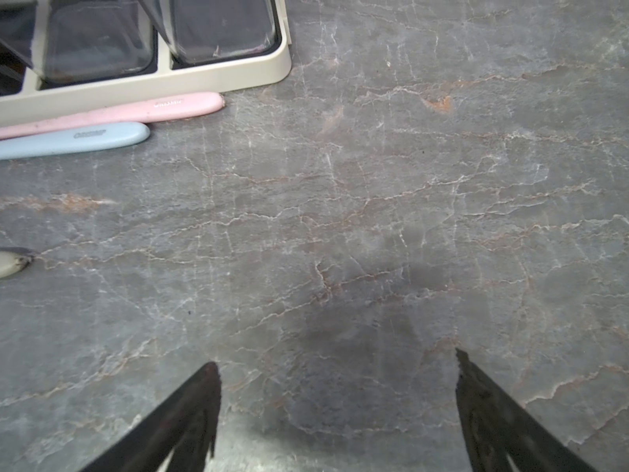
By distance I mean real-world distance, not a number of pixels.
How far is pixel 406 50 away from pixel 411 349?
0.641ft

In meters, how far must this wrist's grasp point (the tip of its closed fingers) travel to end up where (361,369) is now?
0.049

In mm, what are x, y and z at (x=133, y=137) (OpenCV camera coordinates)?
(-111, -57, 174)

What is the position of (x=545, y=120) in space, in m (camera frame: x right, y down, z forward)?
(0.164, -0.076, 0.171)

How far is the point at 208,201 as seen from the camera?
0.168 meters

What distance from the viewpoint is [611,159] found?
0.529 ft

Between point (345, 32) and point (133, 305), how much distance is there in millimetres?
223

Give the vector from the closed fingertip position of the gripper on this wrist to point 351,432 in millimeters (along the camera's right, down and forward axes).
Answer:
(10, 42, 36)

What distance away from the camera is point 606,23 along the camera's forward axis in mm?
192

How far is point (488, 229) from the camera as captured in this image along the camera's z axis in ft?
0.505

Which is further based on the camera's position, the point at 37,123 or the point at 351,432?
the point at 37,123

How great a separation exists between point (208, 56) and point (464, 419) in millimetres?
221

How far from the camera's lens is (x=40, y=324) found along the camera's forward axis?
0.505 ft

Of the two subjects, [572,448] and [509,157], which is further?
[509,157]

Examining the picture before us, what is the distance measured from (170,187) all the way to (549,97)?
268 millimetres

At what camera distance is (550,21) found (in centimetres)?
19.4

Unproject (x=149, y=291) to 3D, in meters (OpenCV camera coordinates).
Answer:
(-0.090, 0.028, 0.155)

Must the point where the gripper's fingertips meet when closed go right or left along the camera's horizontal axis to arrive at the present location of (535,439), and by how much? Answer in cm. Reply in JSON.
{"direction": "right", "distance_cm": 4.3}

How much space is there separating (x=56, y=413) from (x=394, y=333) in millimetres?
172

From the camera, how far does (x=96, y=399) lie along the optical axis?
14.3 cm

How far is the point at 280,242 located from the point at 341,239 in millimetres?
36

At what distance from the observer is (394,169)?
0.167 metres

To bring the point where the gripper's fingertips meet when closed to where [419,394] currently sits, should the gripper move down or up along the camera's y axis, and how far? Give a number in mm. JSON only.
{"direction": "down", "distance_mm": 28}

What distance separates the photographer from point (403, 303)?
0.478 ft

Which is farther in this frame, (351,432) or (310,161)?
(310,161)
